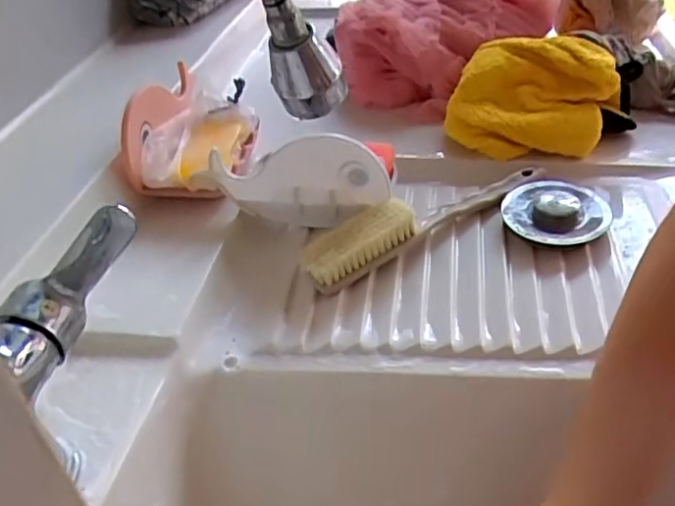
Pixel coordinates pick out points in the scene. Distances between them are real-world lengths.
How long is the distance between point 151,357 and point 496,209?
291mm

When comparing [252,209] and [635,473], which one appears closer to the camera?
[635,473]

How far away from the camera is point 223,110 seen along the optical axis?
595 millimetres

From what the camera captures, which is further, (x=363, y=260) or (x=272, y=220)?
(x=272, y=220)

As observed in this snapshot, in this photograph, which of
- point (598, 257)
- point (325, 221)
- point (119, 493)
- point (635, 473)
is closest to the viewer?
point (635, 473)

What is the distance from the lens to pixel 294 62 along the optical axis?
13.25 inches

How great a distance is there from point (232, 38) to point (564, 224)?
0.781 meters

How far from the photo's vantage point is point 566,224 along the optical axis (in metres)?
0.466

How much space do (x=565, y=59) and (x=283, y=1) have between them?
0.323 m

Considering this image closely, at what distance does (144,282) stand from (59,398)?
0.093 metres

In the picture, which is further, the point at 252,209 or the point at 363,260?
the point at 252,209

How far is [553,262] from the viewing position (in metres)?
0.457

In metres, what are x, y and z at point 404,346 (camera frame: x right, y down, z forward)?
(0.046, 0.064, 0.420)

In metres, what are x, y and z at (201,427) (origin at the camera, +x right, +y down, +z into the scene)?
(-0.094, 0.122, 0.442)

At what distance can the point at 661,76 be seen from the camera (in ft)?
1.947

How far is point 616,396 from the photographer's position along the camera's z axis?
31.1cm

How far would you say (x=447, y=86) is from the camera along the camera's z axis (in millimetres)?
628

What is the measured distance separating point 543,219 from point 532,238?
0.021m

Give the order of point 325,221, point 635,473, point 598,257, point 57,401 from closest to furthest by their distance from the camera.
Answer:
1. point 635,473
2. point 57,401
3. point 598,257
4. point 325,221

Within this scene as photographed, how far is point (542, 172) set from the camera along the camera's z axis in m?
0.528

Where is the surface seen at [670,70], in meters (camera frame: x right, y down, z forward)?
(0.328, -0.180, 0.591)

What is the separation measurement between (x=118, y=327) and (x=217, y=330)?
6.7cm

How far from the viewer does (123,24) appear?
812mm
